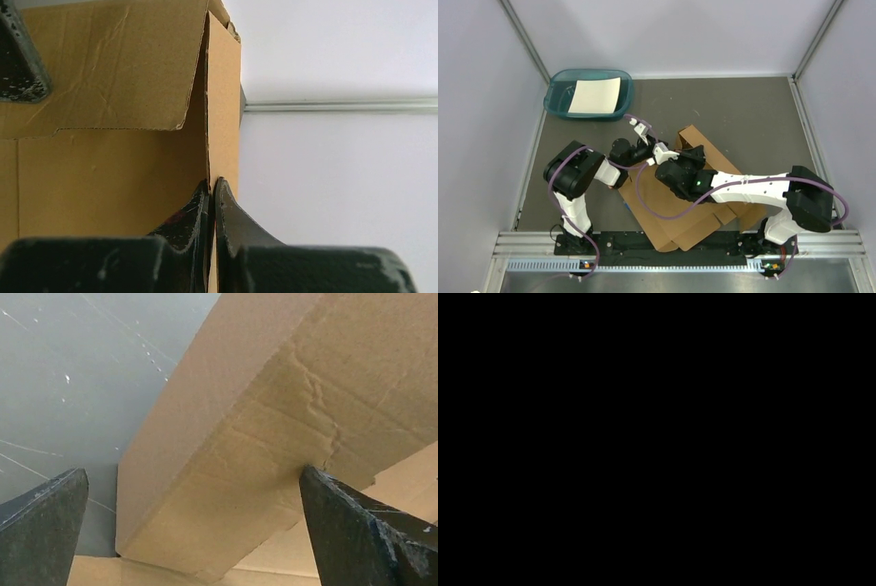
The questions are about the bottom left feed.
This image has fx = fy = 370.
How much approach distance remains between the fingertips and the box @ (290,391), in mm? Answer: Around 8 mm forward.
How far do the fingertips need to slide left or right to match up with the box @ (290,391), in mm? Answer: Probably 32 mm to the right.
